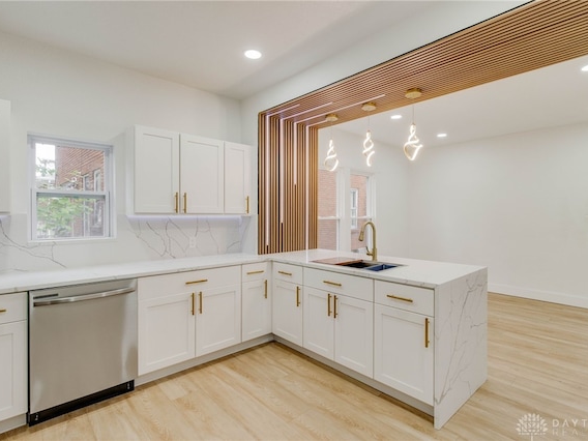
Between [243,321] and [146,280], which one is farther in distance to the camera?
[243,321]

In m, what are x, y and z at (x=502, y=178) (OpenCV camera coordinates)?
(3.68, -0.74, 5.44)

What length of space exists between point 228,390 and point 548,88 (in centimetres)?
444

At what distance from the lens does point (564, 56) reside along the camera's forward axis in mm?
2191

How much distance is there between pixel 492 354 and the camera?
10.1 feet

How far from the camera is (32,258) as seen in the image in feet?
8.61

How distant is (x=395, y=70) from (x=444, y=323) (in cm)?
194

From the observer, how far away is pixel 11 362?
80.2 inches

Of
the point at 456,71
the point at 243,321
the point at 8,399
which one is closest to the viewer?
the point at 8,399

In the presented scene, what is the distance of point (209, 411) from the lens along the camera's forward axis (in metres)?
2.25

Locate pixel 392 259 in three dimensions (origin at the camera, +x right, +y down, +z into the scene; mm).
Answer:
(993, 390, 3115)

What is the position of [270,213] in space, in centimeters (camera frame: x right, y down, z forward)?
(-28, -8, 375)

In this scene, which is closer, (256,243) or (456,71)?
(456,71)

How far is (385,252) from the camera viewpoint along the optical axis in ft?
20.6

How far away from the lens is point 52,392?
2157 millimetres

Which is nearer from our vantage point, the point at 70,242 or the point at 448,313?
the point at 448,313

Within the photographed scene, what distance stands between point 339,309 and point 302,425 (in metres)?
0.91

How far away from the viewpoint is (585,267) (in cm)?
461

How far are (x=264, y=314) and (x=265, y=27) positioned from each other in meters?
2.65

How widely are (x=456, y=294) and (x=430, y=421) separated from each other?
0.87m

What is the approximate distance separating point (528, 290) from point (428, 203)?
234 centimetres

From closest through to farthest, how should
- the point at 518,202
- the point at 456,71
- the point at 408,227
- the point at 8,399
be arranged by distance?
the point at 8,399, the point at 456,71, the point at 518,202, the point at 408,227

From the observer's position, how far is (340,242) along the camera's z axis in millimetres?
5375
